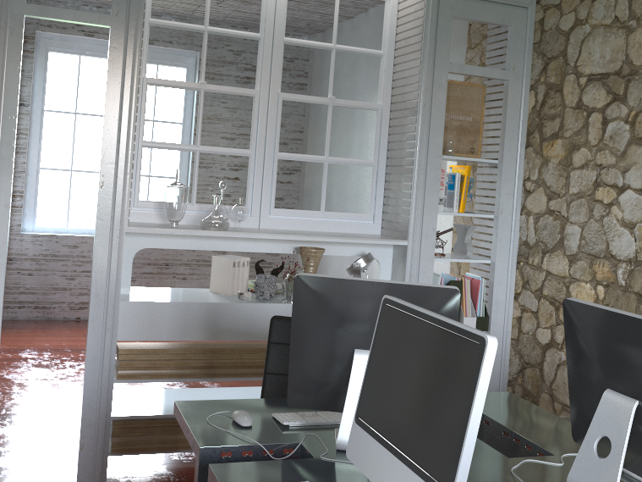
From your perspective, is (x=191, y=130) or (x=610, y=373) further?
(x=191, y=130)

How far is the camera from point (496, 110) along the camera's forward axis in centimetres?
447

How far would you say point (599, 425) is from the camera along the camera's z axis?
1.98 m

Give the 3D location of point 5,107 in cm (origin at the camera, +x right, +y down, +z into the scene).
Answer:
(-140, -59, 327)

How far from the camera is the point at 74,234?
715 cm

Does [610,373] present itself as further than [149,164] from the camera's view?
No

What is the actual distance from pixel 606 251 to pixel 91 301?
2.45 metres

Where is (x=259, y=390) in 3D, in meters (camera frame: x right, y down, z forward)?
(-0.34, 0.82, 4.21)

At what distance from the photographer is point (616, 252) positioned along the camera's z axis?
3.58 m

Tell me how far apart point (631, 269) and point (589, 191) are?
465 millimetres

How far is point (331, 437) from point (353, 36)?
2.59 meters

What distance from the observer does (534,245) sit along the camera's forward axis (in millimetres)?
4155

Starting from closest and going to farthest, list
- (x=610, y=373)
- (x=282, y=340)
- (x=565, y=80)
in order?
(x=610, y=373)
(x=282, y=340)
(x=565, y=80)

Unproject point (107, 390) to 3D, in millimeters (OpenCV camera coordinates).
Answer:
(-1001, 692, 3547)

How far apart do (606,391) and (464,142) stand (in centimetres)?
246

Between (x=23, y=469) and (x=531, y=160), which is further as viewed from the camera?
(x=531, y=160)

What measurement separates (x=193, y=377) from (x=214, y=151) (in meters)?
1.17

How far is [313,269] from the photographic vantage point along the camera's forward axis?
3.93 meters

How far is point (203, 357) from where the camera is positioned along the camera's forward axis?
372 centimetres

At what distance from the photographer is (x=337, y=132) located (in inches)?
166

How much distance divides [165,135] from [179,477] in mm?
1711

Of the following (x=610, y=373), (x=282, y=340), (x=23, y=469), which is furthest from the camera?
(x=23, y=469)

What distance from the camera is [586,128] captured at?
148 inches
